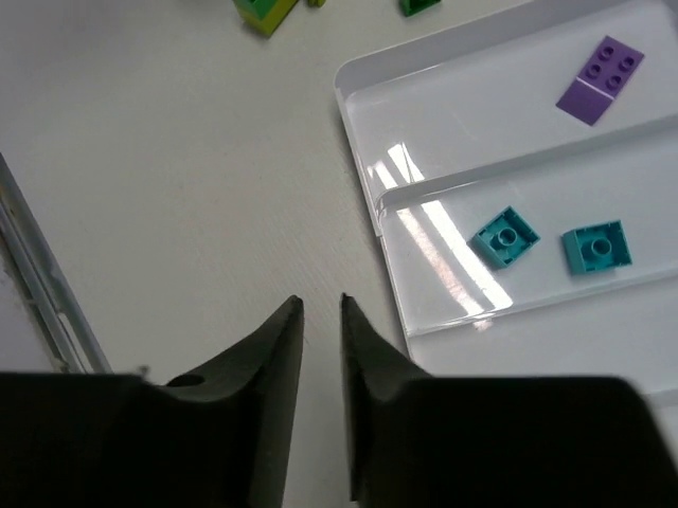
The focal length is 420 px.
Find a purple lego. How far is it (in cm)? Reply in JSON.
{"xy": [602, 80], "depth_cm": 29.8}
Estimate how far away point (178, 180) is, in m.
0.36
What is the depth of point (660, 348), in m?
0.29
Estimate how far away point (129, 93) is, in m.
0.38
